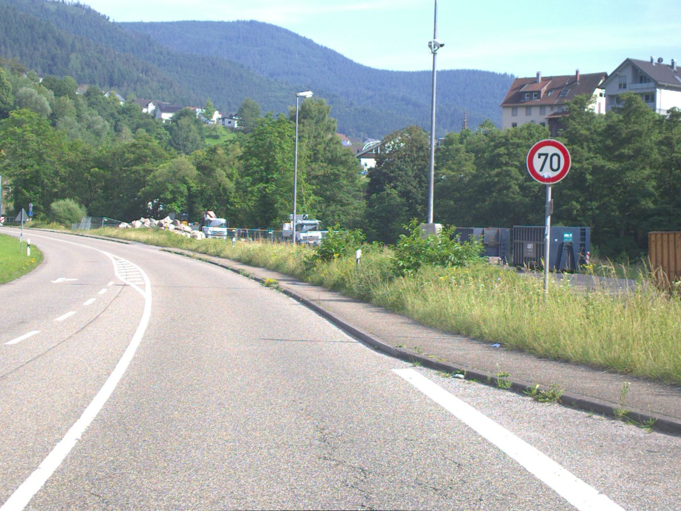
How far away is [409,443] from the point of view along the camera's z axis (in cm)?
1128

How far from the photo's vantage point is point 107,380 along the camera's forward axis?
16.5 metres

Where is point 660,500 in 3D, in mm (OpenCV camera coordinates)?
(1923, 1462, 8806)

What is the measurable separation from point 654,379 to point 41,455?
6.64 meters

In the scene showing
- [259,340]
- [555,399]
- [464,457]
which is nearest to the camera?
[464,457]

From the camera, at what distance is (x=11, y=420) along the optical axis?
42.4 ft

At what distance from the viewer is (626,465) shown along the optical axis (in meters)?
10.2

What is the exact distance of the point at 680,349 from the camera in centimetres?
1568

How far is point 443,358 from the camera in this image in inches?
720

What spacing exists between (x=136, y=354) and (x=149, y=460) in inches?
386

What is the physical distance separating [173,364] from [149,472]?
8.68m

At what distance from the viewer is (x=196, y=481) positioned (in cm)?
951

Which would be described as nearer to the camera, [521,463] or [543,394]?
[521,463]

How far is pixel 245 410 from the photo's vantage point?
44.5 feet

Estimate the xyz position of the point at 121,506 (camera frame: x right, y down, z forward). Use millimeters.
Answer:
(-1293, 1471, 8602)

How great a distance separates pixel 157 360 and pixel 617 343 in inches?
247

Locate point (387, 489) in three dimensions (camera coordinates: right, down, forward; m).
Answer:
(0.30, 1.47, 9.22)

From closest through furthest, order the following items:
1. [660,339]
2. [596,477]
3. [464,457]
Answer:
[596,477] → [464,457] → [660,339]

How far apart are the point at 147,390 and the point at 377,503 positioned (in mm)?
7087

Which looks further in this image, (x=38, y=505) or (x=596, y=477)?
(x=596, y=477)

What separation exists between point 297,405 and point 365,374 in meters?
3.20

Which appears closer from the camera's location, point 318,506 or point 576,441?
point 318,506

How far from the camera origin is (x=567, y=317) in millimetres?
18354
